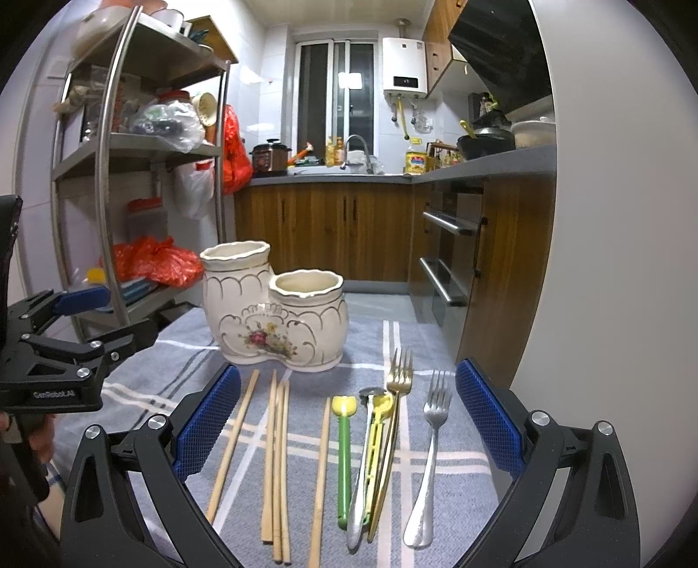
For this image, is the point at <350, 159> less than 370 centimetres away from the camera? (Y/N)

Y

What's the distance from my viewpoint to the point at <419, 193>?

141.4 centimetres

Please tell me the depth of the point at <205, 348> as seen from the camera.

32.3 centimetres

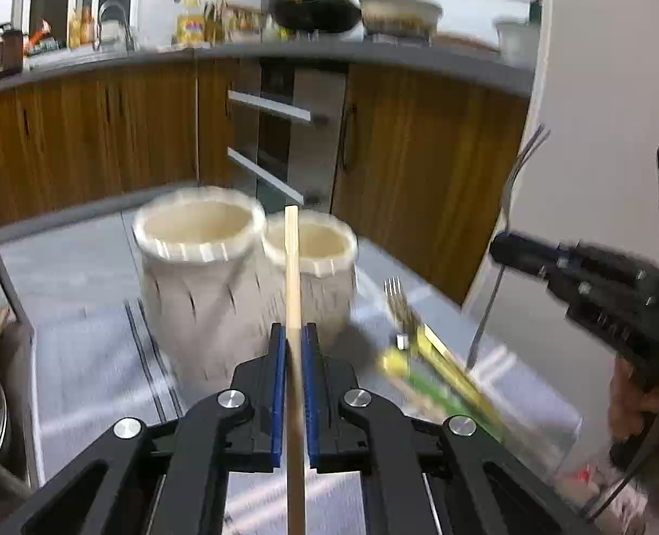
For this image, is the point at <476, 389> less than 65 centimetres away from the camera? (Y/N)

Y

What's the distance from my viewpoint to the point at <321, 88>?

68.9 centimetres

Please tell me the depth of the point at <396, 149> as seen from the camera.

58.5 centimetres

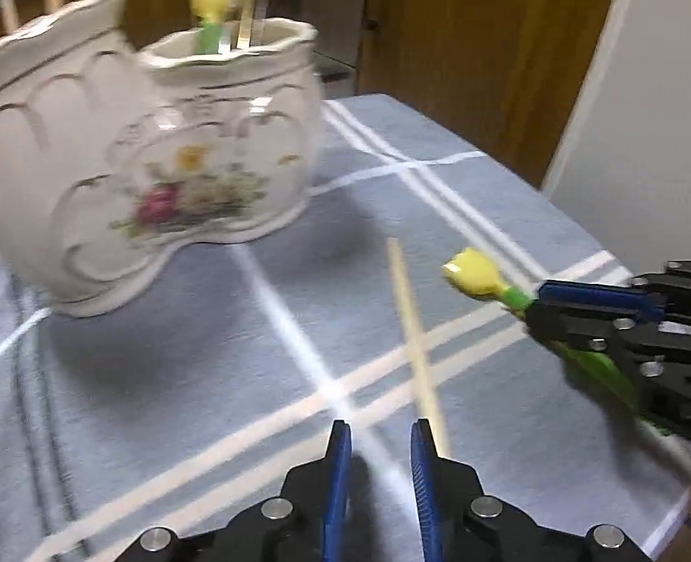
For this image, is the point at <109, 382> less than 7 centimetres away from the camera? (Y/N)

N

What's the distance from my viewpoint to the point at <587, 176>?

26.5 centimetres

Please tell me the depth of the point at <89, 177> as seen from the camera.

11.6 centimetres

